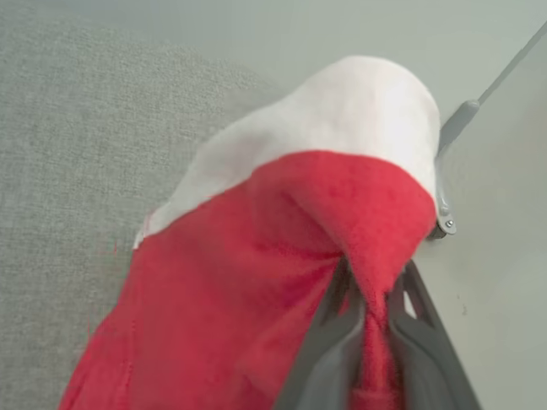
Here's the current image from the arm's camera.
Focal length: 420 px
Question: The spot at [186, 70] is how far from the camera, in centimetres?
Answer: 32.3 cm from the camera.

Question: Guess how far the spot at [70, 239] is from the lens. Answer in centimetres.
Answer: 21.0 cm.

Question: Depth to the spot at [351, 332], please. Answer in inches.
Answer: 3.0 in, roughly.

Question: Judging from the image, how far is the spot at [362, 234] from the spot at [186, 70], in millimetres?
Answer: Somewhere around 268 mm.

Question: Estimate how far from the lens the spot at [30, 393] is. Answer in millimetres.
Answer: Approximately 169 mm.

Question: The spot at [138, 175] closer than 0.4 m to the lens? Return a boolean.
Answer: true

